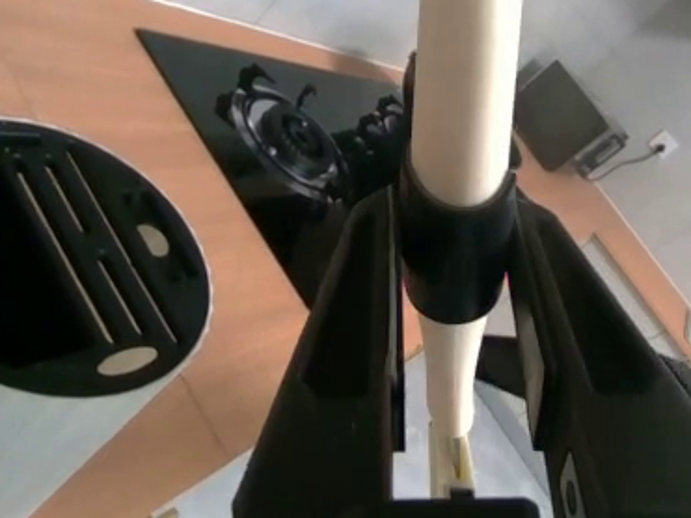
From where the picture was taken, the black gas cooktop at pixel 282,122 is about 81 cm away.
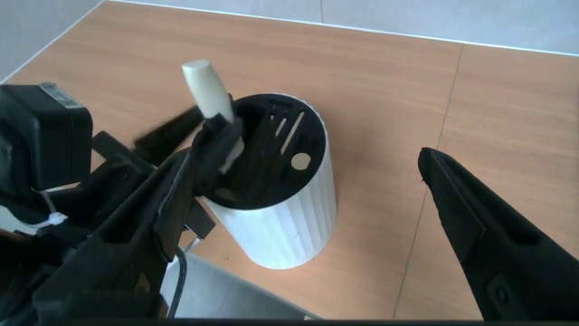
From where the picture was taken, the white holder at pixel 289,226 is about 32 cm away.
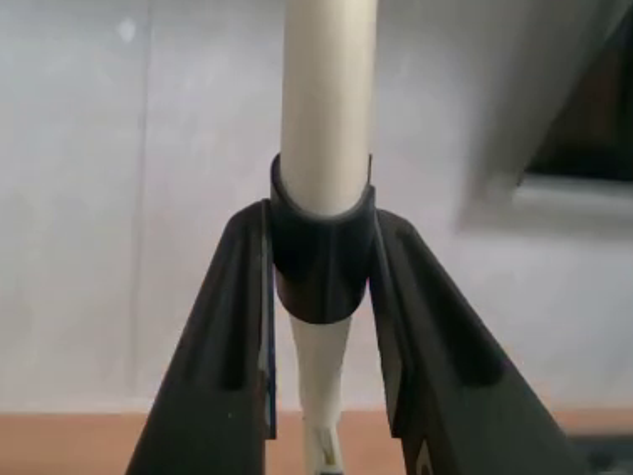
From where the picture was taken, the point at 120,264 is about 68 cm away.
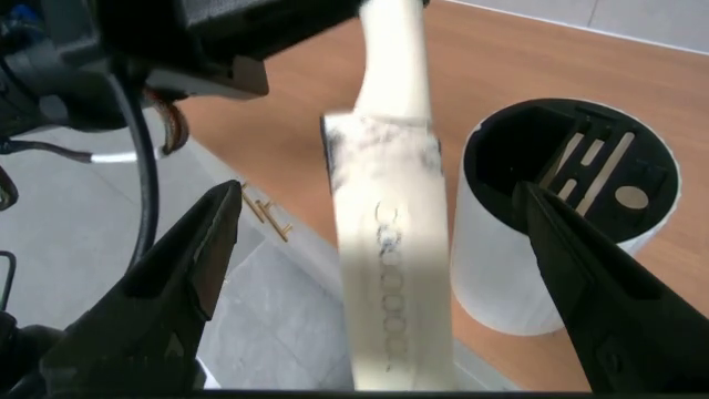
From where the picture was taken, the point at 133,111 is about 15 cm away.
